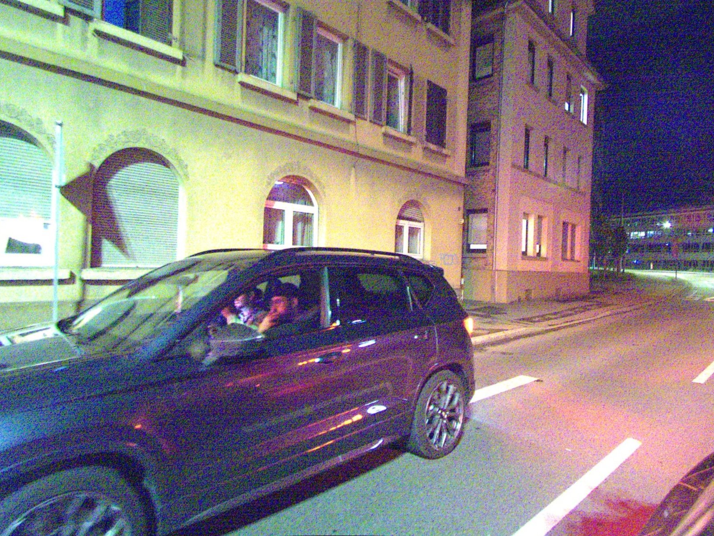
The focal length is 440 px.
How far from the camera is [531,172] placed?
55.3 feet

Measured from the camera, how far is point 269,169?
27.4 ft

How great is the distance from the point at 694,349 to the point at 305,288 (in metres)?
8.48

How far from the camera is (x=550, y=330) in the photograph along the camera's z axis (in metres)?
10.4

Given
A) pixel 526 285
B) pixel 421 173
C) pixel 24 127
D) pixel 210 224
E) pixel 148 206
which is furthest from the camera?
pixel 526 285

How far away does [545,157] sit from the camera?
58.0 ft

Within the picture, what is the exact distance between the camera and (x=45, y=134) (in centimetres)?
569

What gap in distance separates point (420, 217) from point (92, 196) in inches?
328

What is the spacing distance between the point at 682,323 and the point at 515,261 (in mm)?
5218

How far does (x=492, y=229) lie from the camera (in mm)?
16201

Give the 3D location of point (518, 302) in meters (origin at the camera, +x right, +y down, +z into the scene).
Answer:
(5.60, 1.15, 15.69)

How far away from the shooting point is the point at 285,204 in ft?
29.5

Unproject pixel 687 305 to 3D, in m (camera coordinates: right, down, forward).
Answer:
(12.58, 1.36, 17.53)

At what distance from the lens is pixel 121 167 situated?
661cm

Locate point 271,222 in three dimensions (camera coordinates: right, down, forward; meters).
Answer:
(-1.80, -0.92, 9.14)

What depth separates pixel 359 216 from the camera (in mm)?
10272

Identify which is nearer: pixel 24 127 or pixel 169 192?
pixel 24 127

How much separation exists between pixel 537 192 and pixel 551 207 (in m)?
1.61

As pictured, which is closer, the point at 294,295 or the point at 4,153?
the point at 294,295

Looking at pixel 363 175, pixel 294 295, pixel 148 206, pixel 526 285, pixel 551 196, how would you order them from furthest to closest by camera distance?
1. pixel 551 196
2. pixel 526 285
3. pixel 363 175
4. pixel 148 206
5. pixel 294 295

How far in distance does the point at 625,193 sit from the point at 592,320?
53.0 metres

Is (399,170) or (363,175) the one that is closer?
(363,175)

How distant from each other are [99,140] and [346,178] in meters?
5.05
